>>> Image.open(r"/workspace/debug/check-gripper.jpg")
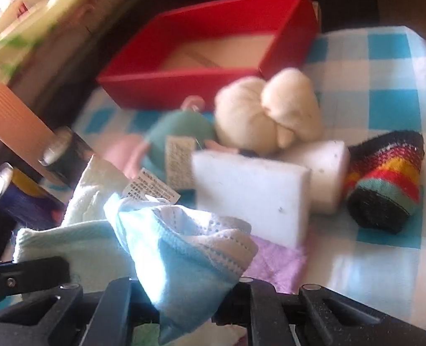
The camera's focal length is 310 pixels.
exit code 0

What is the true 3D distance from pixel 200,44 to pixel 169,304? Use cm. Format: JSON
{"value_cm": 52.2}
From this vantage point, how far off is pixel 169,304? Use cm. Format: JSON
{"value_cm": 8.2}
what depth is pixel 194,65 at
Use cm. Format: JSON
{"value_cm": 49.6}
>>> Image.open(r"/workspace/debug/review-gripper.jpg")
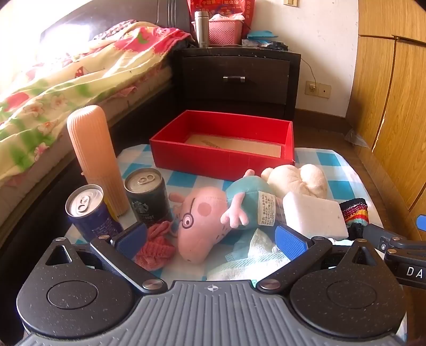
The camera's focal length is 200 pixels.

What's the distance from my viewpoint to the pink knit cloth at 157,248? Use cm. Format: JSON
{"value_cm": 23.8}
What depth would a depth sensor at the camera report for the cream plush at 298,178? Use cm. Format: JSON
{"value_cm": 29.9}
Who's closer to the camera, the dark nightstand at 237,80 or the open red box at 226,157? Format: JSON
{"value": "open red box"}
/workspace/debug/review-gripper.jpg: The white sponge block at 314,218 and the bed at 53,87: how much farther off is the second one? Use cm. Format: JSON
{"value_cm": 11.2}
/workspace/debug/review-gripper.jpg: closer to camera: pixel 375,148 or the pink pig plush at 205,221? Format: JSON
{"value": "pink pig plush at 205,221"}
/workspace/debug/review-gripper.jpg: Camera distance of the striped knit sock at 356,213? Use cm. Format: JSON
{"value_cm": 27.5}
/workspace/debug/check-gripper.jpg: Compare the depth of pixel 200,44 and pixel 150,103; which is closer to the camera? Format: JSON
{"value": "pixel 150,103"}
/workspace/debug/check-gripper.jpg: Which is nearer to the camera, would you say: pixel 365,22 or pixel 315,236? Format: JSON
{"value": "pixel 315,236"}
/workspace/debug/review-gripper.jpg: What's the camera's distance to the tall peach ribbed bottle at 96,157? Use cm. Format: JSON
{"value_cm": 24.8}
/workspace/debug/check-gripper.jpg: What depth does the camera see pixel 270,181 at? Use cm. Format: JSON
{"value_cm": 22.6}
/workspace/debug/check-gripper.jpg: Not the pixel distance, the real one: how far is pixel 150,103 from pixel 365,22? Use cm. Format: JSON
{"value_cm": 67.6}
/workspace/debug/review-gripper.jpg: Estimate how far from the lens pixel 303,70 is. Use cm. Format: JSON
{"value_cm": 101.0}
